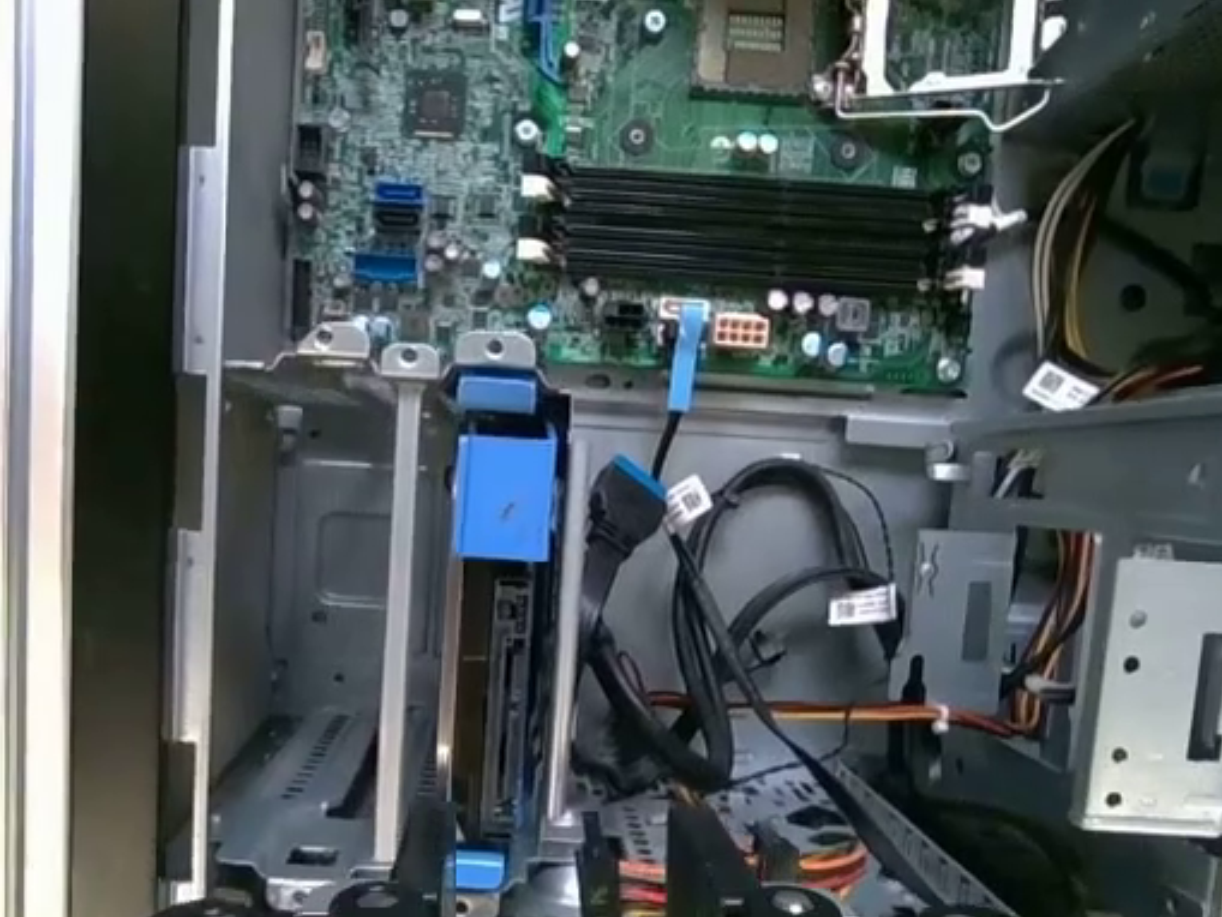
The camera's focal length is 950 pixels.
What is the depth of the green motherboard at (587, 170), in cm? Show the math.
Actual size ≈ 22.8 cm
Edge pixels: (293, 151), (959, 194)
Size in pixels = √((959 - 293)² + (194 - 151)²) = 667 px
Depth = focal length · actual size / size in pixels = 950 · 22.8 / 667 = 32.5 cm
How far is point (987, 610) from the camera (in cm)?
30.8
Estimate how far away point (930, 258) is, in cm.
32.8
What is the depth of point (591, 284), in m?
0.326
